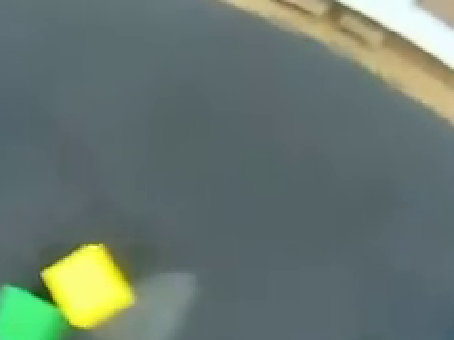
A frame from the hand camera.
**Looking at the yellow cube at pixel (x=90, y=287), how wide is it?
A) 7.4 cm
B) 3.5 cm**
B)

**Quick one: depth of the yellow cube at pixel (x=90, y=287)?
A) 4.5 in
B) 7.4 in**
B)

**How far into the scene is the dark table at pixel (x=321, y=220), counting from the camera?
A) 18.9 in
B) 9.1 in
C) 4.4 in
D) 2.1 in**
B)

